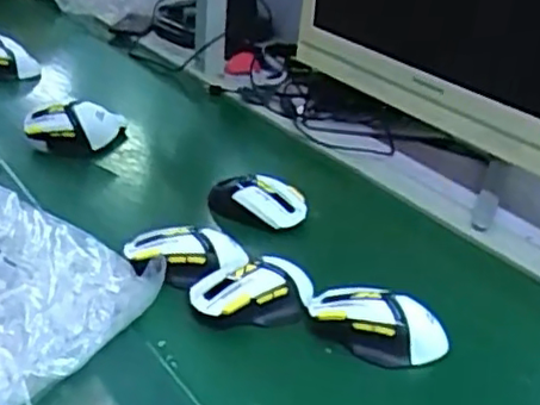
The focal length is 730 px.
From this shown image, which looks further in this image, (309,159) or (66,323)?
(309,159)

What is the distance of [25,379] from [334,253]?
62.7cm

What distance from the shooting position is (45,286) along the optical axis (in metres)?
0.61

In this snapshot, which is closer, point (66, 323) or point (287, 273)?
point (66, 323)

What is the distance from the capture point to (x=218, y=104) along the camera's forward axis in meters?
1.28

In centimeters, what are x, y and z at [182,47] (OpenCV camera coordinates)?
(-18.2, -32.5, 152.0)

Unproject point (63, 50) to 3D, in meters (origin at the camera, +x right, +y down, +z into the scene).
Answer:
(-0.478, -0.353, 1.685)

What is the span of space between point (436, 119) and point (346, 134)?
19.5cm

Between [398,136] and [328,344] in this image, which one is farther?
[398,136]

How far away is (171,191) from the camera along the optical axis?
0.94 meters

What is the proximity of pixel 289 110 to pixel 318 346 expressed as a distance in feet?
1.91

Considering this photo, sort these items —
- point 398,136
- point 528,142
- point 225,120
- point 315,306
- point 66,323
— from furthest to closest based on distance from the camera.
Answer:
point 225,120
point 398,136
point 528,142
point 315,306
point 66,323

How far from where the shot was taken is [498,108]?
2.664ft

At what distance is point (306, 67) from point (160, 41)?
51.0 centimetres

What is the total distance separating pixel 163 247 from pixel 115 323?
116 millimetres

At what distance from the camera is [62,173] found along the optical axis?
39.16 inches

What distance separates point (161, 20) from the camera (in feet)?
5.56

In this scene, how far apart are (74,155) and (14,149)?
11.4 cm

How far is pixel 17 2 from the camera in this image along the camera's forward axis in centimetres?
188.1

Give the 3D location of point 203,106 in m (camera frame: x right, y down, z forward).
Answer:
(-0.122, -0.175, 1.330)

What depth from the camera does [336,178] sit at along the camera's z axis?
1.05 meters

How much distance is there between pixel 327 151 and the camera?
1045mm

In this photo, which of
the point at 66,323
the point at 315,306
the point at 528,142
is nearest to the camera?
the point at 66,323
